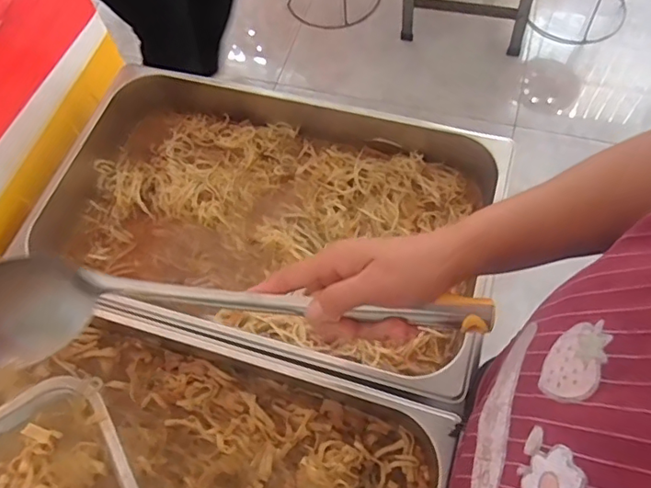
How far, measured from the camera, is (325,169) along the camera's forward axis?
70.7 centimetres

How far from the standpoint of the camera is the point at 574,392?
0.26 meters

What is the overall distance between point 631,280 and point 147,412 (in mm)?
488

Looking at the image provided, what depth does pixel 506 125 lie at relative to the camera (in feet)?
5.63

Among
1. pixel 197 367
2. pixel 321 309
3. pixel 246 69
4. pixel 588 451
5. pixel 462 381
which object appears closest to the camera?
pixel 588 451

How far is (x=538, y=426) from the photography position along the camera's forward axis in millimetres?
265

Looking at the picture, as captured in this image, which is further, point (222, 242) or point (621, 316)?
point (222, 242)

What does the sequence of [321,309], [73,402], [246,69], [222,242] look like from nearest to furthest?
[321,309] < [73,402] < [222,242] < [246,69]

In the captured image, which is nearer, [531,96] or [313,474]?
[313,474]

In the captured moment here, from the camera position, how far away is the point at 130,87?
728 mm

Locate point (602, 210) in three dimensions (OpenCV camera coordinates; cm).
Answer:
(19.9, -2.4, 38.7)

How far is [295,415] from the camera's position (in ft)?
1.84

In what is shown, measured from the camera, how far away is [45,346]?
0.41 m

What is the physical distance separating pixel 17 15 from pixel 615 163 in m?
0.62

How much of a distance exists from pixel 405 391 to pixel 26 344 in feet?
1.07

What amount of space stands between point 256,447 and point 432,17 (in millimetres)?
1599

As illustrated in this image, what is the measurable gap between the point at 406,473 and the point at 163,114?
546mm

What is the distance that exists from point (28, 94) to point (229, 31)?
4.863 ft

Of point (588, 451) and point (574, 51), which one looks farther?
point (574, 51)

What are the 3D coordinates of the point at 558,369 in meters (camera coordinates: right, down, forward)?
(0.117, 0.063, 0.271)

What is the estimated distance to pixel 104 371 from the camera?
2.006ft

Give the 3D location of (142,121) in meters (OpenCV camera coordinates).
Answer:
(-0.245, -0.164, 0.740)

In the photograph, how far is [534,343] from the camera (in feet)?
0.98
